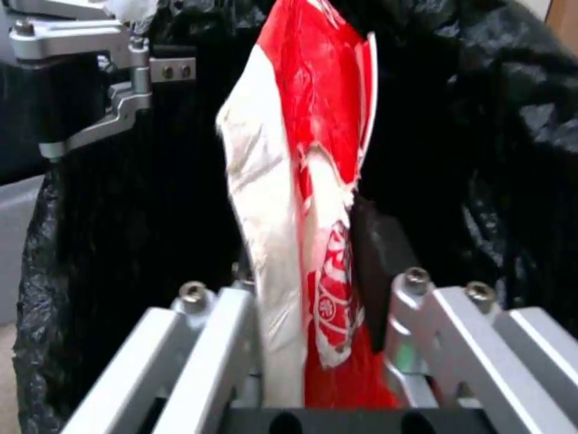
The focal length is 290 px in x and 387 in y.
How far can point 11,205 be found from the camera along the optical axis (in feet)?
1.47

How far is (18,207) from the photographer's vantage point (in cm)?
45.0

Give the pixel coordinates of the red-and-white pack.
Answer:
(312, 198)

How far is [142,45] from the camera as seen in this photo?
0.534 ft

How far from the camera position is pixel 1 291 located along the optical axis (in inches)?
19.31

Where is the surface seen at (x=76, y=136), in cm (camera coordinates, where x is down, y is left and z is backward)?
(-3.0, 10.4, -14.2)

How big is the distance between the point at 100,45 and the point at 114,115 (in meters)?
0.03

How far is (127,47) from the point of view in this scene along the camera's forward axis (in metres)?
0.15

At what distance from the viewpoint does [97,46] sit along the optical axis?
13.9 cm

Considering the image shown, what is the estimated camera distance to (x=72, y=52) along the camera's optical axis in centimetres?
13.0

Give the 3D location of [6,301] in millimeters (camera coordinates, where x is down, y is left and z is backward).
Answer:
(108, 485, -500)

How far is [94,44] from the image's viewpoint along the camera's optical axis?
138mm
